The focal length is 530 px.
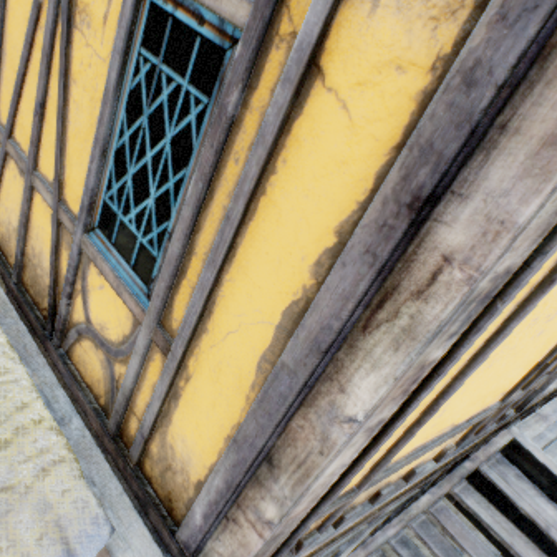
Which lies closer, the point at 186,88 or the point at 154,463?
the point at 186,88

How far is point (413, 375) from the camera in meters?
1.91

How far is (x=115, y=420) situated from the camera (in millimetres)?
2970

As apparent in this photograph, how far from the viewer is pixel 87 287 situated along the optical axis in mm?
3077

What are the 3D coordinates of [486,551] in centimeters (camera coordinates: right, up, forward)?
(167, -226, 446)

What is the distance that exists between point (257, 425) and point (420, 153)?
119 cm

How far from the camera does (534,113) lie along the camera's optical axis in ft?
4.90

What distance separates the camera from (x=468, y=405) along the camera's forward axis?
3292mm

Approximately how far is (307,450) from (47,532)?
1.41 metres

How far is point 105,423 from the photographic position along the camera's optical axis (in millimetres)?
3074

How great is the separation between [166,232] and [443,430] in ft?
6.94

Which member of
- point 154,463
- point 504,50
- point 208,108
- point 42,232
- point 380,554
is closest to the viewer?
point 504,50

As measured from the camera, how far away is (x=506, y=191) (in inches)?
60.9

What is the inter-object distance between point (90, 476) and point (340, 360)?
1758 mm

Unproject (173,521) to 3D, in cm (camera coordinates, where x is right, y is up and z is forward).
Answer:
(-58, -134, 274)

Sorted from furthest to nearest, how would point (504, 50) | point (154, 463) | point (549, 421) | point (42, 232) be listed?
point (549, 421) > point (42, 232) > point (154, 463) > point (504, 50)

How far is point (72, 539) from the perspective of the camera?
94.1 inches

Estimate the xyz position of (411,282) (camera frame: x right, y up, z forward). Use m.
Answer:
(0.39, -0.02, 1.74)

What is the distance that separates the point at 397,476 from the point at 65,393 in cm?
227

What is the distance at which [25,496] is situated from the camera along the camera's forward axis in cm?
245

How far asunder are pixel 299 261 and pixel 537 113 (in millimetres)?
814

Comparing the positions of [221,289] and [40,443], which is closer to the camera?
[221,289]
